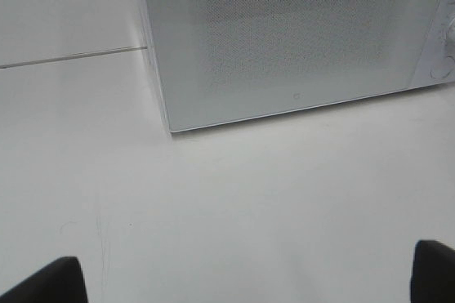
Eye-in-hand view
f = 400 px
Query: On which side, left or right, of the fingers is the microwave located at (230, 60)? Return JSON.
Result: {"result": "left"}
Query: find the forward offset of the microwave located at (230, 60) from the fingertips along the approach axis
Measure in cm. Return JSON.
Result: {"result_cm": 36.9}
Query: Quick one: in the hand's frame, is the microwave located at (230, 60) up or down from the tool line, and how far? Measure in cm. Return JSON. Use signs: + is up.
Result: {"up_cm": 3.5}
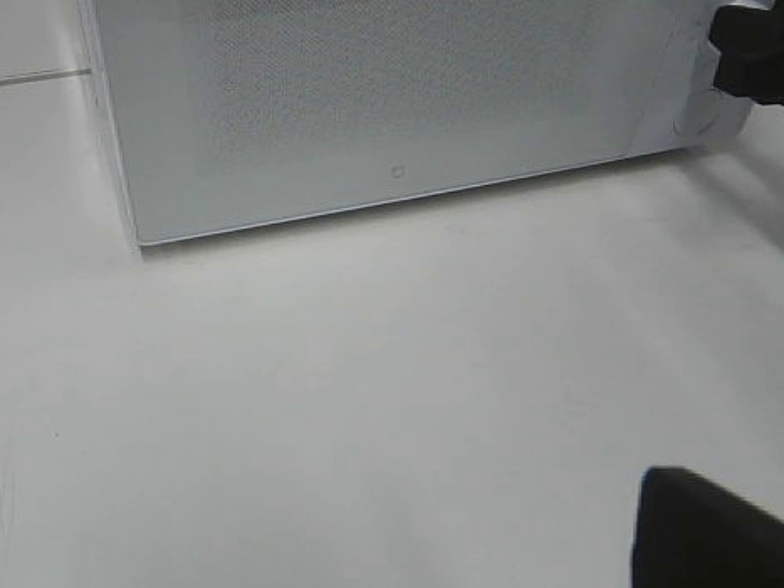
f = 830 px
Query: On which side, left or right, of the fingers is the microwave located at (262, 98)? Return JSON.
Result: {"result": "left"}
Query: find the forward offset of the microwave located at (262, 98) from the fingertips along the approach axis
Measure in cm. Return JSON.
Result: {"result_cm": 36.9}
Query: Quick one: in the hand's frame, is the microwave located at (262, 98) up or down from the tool line, and how far? Measure in cm. Return JSON. Count up as positive.
Result: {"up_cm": 3.5}
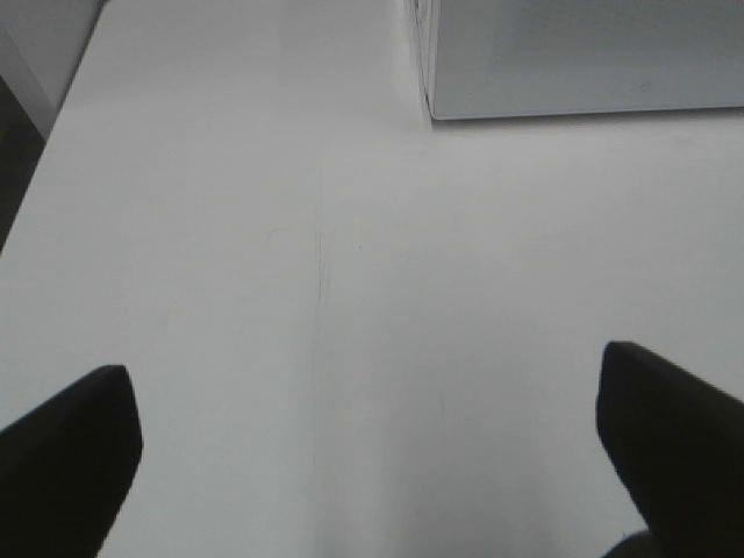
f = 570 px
Query: On which side, left or right, of the fingers is the microwave located at (500, 58)? Return JSON.
Result: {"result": "right"}
Query: find the forward offset of the microwave located at (500, 58) from the fingertips along the approach axis
Measure in cm. Return JSON.
Result: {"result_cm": 34.9}
Query: Quick one: in the hand's frame, is the microwave located at (500, 58) up or down from the tool line, and how far? Measure in cm. Return JSON. Positive means up.
Result: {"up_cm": 5.6}
